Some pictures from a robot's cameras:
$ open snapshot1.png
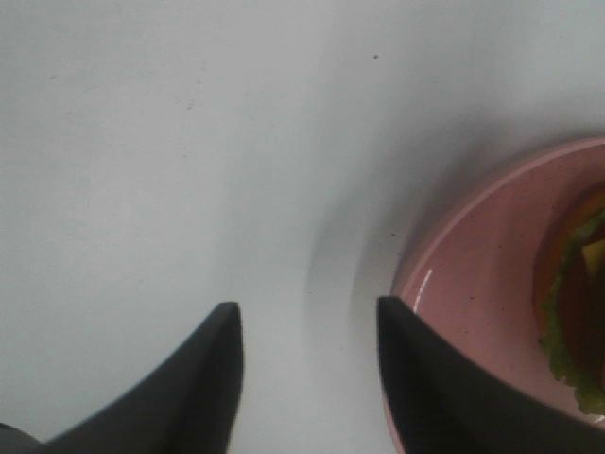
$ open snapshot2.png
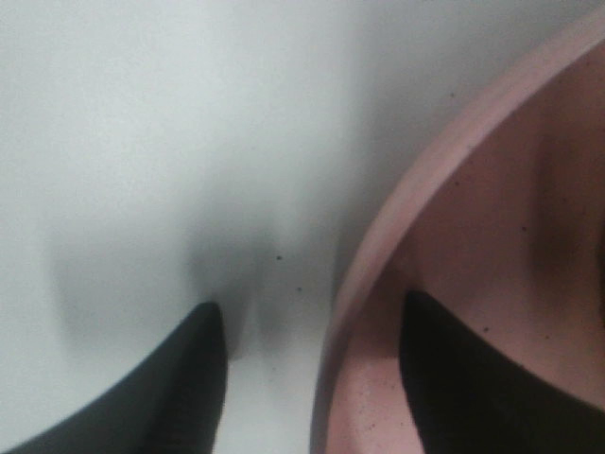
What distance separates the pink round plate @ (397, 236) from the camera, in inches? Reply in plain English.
The scene depth at the pink round plate @ (397, 236) is 4.2 inches.

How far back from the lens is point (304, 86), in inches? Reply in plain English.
The z-distance from the camera to point (304, 86) is 4.3 inches.

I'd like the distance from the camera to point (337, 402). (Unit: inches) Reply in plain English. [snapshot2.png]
The picture puts point (337, 402) at a depth of 4.7 inches.

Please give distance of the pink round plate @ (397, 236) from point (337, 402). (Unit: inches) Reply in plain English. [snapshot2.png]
The direct distance between the pink round plate @ (397, 236) and point (337, 402) works out to 1.8 inches.

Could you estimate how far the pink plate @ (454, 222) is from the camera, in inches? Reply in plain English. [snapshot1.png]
The depth of the pink plate @ (454, 222) is 8.8 inches.

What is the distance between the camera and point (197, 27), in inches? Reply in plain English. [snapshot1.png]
Looking through the camera, point (197, 27) is about 8.2 inches away.

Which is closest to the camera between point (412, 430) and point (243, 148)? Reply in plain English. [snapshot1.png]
Of point (412, 430) and point (243, 148), nearest the camera position is point (412, 430).

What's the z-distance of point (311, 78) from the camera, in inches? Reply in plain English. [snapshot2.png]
The camera sees point (311, 78) at a depth of 4.3 inches.

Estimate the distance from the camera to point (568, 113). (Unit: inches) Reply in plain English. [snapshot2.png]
Point (568, 113) has a depth from the camera of 3.9 inches.

